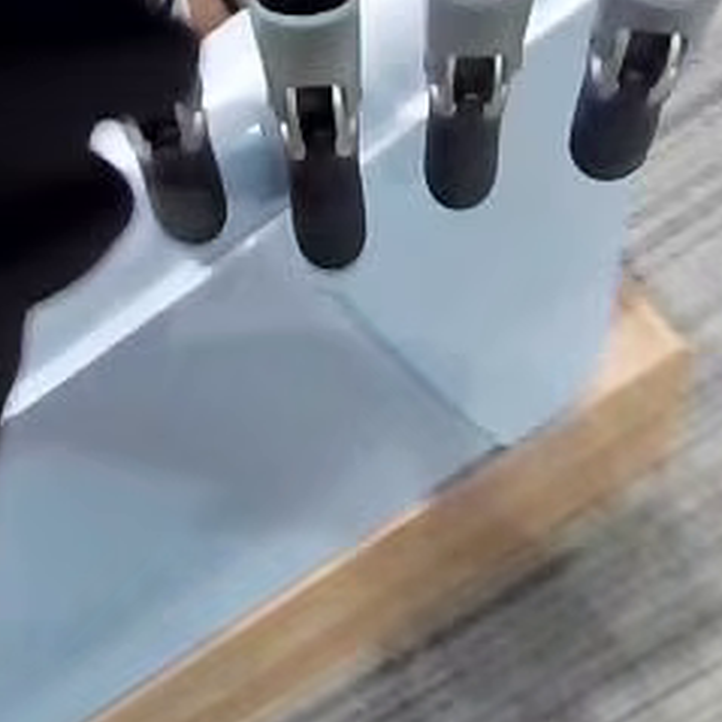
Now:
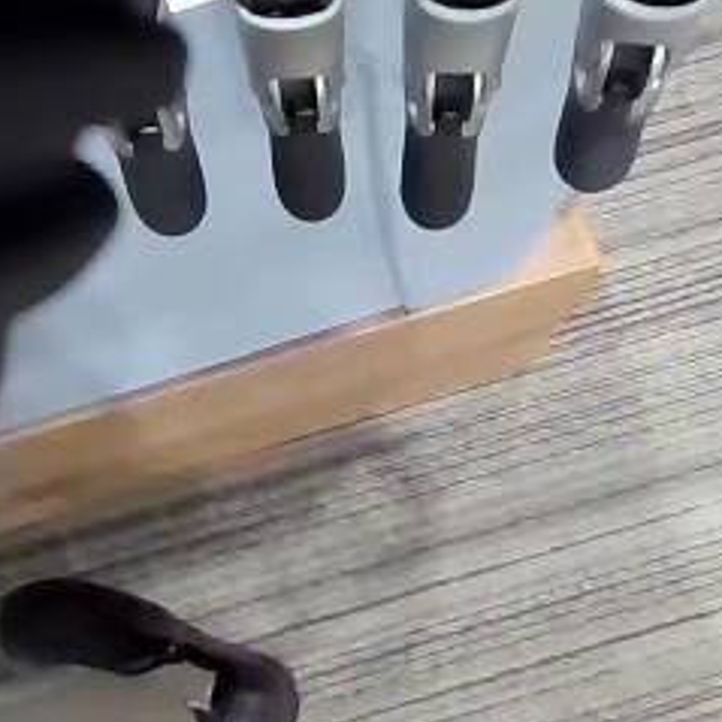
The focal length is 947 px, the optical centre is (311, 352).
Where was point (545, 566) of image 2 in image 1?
out of view
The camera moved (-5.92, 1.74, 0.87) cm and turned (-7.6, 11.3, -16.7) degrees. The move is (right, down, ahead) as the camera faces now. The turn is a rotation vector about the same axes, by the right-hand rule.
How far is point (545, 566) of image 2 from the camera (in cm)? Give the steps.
Same point in image 1: out of view, so can't triangulate
Depth ≈ 61.0 cm
